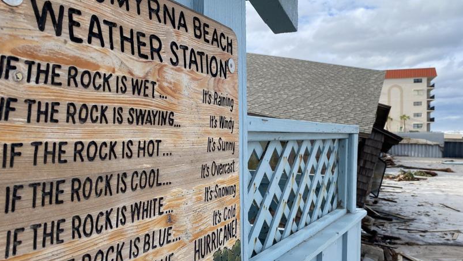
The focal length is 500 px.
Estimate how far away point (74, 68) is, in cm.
132.9
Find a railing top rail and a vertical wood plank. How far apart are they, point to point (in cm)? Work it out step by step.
Railing top rail: at (297, 126), depth ≈ 236.6 cm
Vertical wood plank: at (352, 173), depth ≈ 319.8 cm
Offset across the image ≈ 48.5 cm
Depth offset = 319.8 - 236.6 = 83.2 cm
Total distance = √(offset across the image² + depth offset²) = √(48.5² + 83.2²) = 96.3 cm
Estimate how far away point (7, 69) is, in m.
1.231
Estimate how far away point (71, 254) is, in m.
1.335
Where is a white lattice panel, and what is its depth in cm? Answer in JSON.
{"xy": [289, 187], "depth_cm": 240.7}
